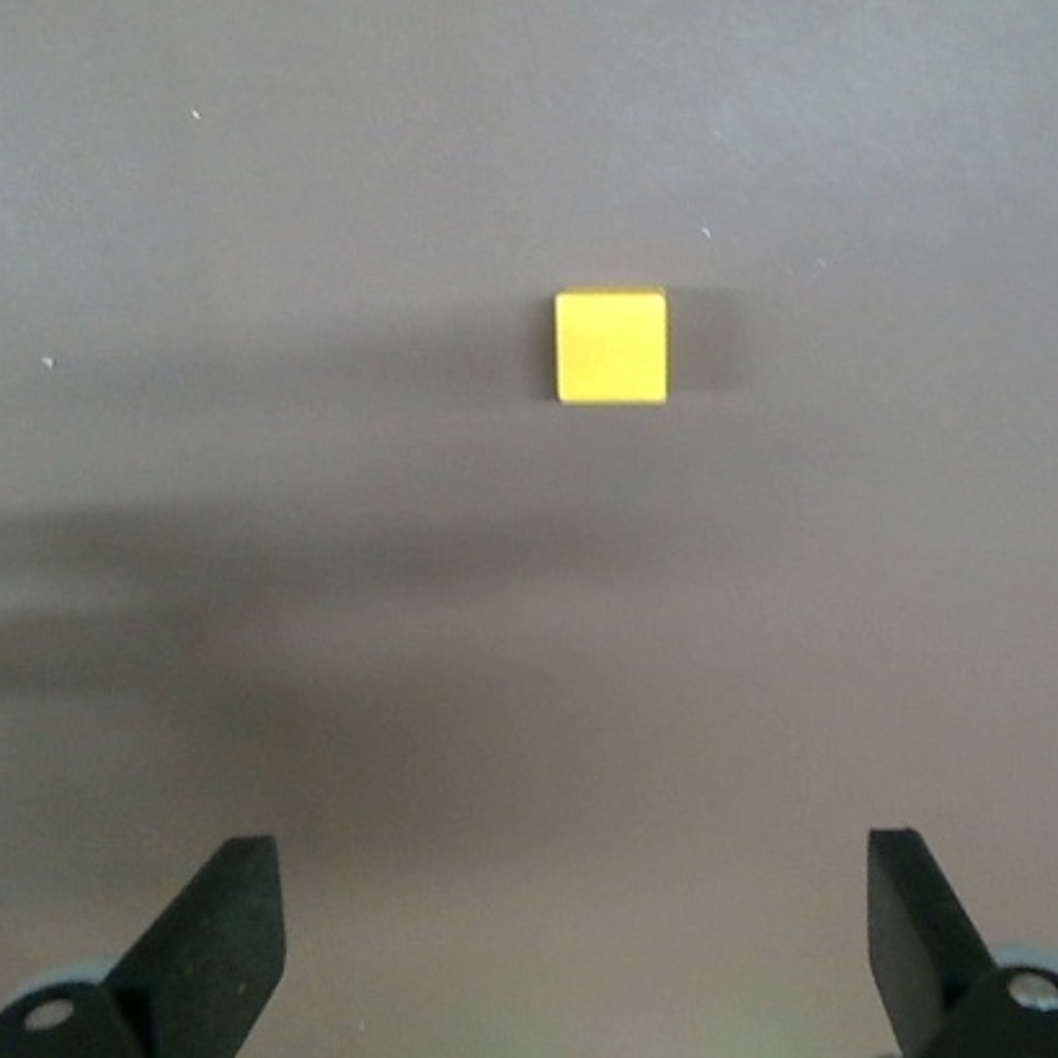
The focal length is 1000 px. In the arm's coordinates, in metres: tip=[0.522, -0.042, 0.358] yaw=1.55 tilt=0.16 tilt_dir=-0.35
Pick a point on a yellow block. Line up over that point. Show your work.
Yellow block: at (610, 329)
Going straight down, the gripper lands at: (647, 418)
Offset right in the image: about -0.015 m
Offset up in the image: about 0.050 m
Image right, in the arm's axes = (cos(yaw), sin(yaw)) = (cos(1.55), sin(1.55)) = (0.021, 1.000)
Image up, in the arm's axes = (-sin(yaw), cos(yaw)) = (-1.000, 0.021)
Move = offset right * image right + offset up * image up = -0.015 * (0.021, 1.000) + 0.050 * (-1.000, 0.021) = (-0.050, -0.014) m
Goal = tip + move = (0.522, -0.042) + (-0.050, -0.014) = (0.472, -0.056) m
Distance to move = sqrt((-0.050)^2 + (-0.014)^2) = 0.052 m
Already lined up (within 0.02 m)? 0.052 >= 0.02, so no
